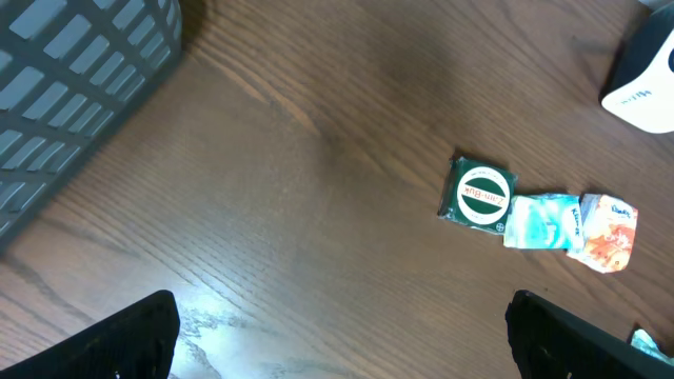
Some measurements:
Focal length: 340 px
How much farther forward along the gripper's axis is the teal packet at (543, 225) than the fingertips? Approximately 0.213 m
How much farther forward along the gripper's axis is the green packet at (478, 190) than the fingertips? Approximately 0.226 m
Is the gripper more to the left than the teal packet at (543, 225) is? Yes
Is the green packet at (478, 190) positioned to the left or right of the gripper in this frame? Right
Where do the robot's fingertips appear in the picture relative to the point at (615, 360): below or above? Above
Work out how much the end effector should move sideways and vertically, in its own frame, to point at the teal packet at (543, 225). Right by 0.200 m, down by 0.106 m
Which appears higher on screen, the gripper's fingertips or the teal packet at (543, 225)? The teal packet at (543, 225)
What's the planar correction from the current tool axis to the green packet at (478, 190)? Right by 0.134 m, down by 0.073 m
